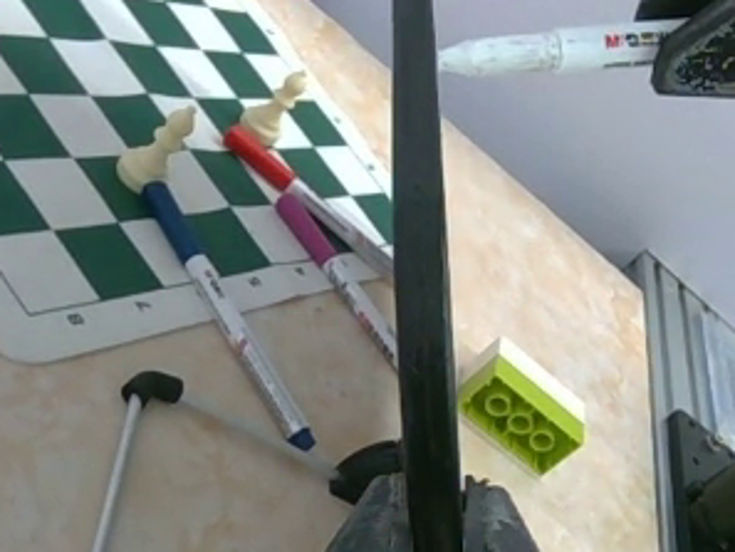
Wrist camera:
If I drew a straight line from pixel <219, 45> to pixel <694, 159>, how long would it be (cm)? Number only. 41.6
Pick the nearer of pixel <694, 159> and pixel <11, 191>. pixel <11, 191>
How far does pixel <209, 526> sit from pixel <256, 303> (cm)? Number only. 13.4
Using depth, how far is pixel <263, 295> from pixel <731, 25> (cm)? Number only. 31.2
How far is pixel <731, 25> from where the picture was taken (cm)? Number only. 23.7
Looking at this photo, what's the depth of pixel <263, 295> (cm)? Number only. 51.3
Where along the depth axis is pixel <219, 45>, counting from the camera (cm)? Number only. 64.9
